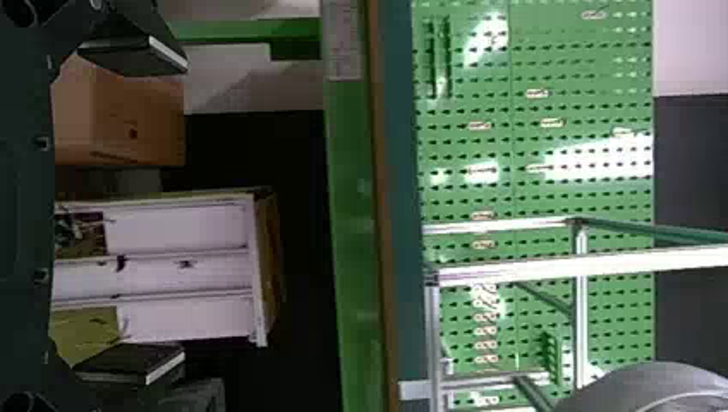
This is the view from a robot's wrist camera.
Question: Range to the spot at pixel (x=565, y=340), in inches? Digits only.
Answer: 51.0

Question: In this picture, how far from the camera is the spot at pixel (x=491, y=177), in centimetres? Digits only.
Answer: 124.6

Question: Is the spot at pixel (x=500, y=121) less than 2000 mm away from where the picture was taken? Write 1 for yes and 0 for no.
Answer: 1

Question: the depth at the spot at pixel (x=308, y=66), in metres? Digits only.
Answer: 1.270

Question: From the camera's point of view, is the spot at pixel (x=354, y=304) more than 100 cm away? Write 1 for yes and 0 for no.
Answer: 0

